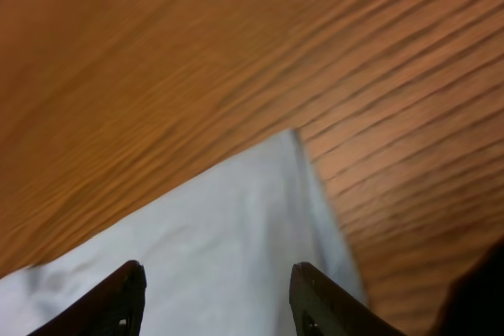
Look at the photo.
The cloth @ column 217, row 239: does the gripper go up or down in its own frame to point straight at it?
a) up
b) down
b

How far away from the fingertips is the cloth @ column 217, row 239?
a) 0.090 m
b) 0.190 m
a

